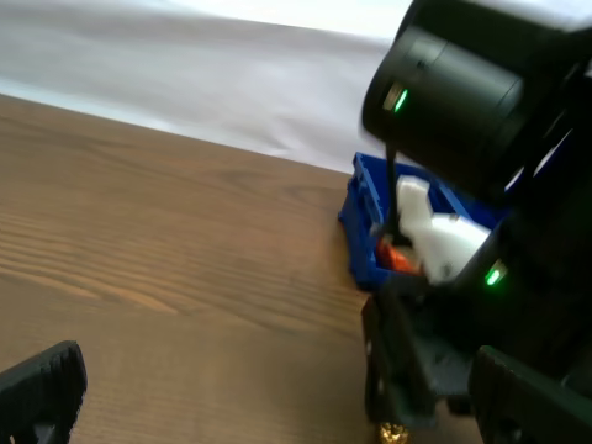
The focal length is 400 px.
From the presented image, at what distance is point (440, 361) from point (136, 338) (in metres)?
0.212

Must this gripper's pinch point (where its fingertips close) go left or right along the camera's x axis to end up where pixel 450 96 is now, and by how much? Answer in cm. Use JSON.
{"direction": "right", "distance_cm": 6.0}

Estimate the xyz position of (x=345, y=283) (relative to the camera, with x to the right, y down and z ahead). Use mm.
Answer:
(49, 61, 406)

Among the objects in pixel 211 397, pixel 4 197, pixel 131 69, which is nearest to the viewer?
pixel 211 397

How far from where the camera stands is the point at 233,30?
51.5cm

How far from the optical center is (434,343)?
18.0 centimetres

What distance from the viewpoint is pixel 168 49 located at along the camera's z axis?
53.0 centimetres

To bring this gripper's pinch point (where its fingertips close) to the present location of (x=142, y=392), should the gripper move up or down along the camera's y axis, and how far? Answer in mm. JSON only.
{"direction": "down", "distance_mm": 75}

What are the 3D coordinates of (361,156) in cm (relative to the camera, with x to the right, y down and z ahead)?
(7.6, -7.7, 47.3)

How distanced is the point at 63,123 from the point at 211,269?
1.132 feet

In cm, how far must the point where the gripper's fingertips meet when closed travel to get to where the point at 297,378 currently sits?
21.4

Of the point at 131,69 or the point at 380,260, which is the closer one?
the point at 380,260

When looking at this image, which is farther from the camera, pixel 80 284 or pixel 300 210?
pixel 300 210

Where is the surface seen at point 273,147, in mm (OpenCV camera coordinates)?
(-35, -112, 600)

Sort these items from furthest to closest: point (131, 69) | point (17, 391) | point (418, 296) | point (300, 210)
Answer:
point (131, 69) → point (300, 210) → point (418, 296) → point (17, 391)

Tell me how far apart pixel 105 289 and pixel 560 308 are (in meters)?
0.300

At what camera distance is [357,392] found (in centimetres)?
29.9

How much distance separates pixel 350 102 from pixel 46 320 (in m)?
0.451

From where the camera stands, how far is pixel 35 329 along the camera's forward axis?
0.873 feet

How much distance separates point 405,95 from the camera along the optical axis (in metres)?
0.149

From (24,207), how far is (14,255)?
0.239ft

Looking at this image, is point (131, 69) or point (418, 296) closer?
point (418, 296)

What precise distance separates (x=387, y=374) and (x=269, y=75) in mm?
452

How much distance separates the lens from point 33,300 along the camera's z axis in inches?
11.26

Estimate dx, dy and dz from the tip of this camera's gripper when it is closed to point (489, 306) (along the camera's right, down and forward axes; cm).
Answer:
(8.7, -0.1, 7.5)

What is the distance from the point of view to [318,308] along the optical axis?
363 millimetres

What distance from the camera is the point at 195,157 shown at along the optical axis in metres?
0.552
